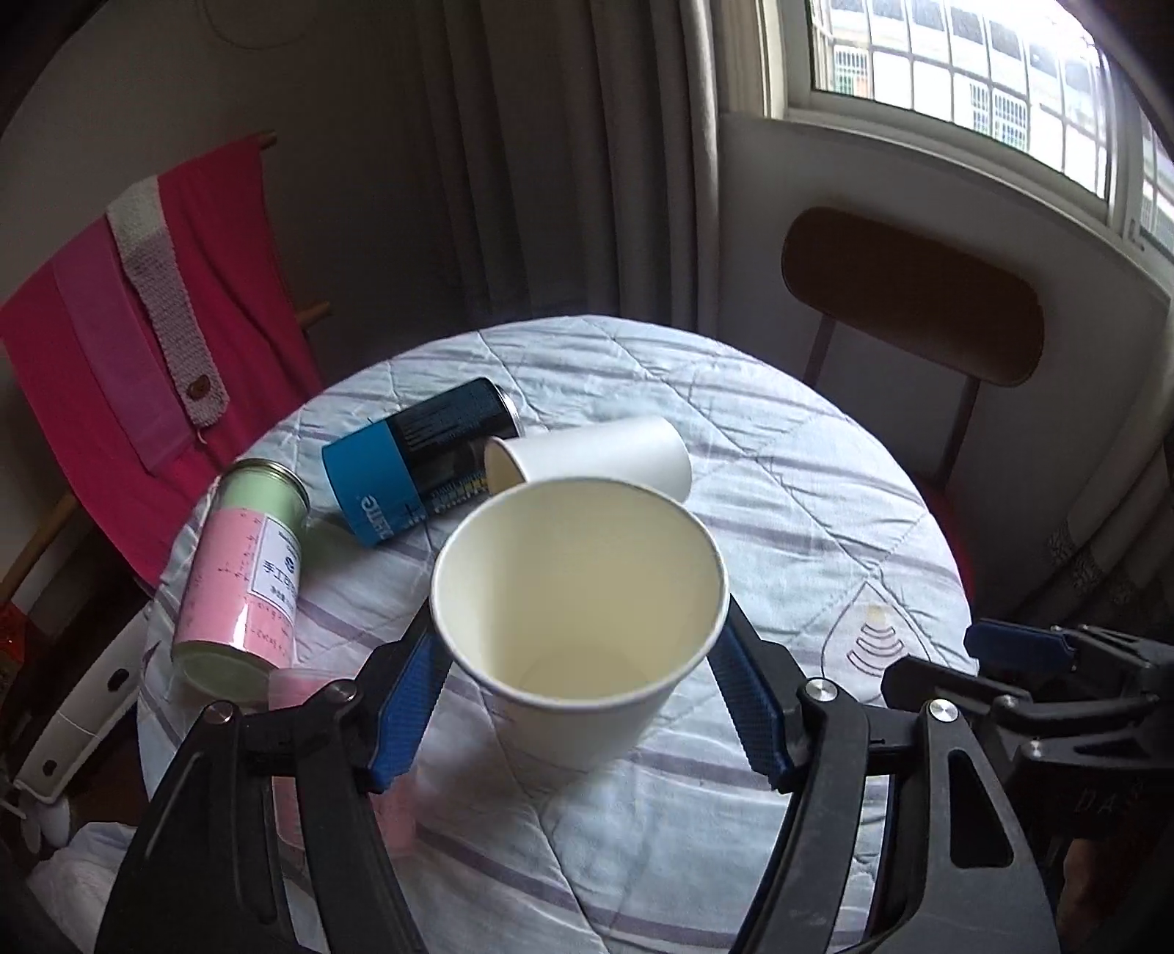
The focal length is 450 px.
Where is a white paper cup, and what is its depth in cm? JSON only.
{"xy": [580, 594], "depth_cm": 15.1}
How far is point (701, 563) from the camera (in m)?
0.116
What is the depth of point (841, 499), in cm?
23.8
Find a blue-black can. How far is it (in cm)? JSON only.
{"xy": [417, 461], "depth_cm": 22.9}
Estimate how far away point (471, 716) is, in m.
0.176
